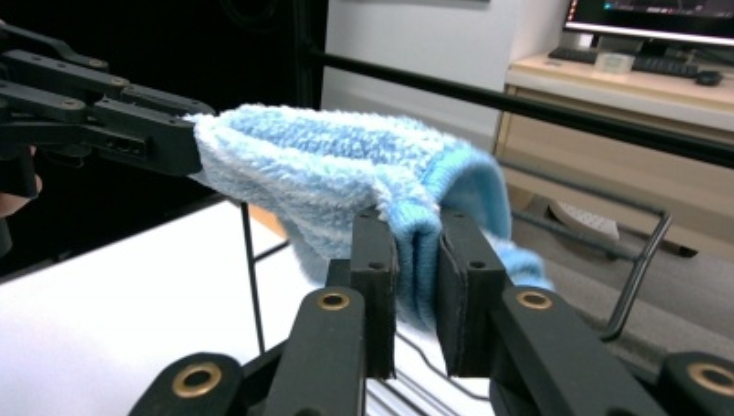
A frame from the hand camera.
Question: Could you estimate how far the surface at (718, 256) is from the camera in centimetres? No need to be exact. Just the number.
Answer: 109

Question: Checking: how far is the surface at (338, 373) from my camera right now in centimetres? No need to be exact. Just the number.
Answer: 5

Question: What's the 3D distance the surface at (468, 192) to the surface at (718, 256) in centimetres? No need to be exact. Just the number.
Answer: 137

